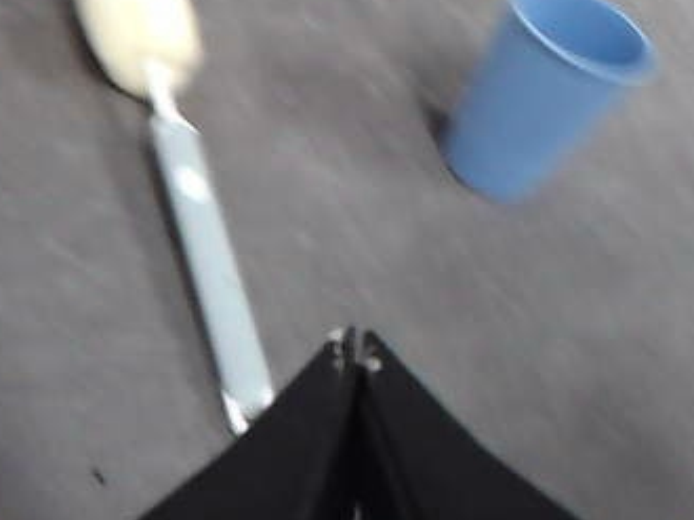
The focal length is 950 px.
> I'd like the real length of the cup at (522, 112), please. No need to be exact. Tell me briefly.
Lengthwise, the cup at (522, 112) comes in at around 12 centimetres.
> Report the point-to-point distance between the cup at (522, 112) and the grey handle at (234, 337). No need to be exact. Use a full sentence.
The actual distance between the cup at (522, 112) and the grey handle at (234, 337) is close to 20 centimetres.
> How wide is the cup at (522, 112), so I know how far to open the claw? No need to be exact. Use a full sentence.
The real width of the cup at (522, 112) is roughly 7 centimetres.
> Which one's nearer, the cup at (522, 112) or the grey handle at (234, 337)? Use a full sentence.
Checking the cup at (522, 112) against the grey handle at (234, 337), the one with less depth is the grey handle.
